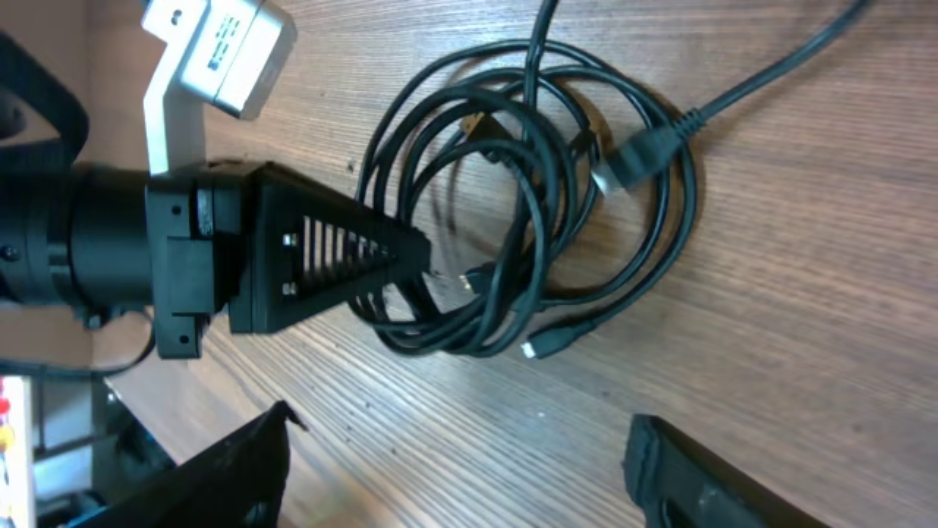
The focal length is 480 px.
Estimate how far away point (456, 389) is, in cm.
31.0
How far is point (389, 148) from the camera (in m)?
0.292
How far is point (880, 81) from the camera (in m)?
0.175
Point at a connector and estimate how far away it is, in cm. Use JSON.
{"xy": [636, 162], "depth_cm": 21.3}
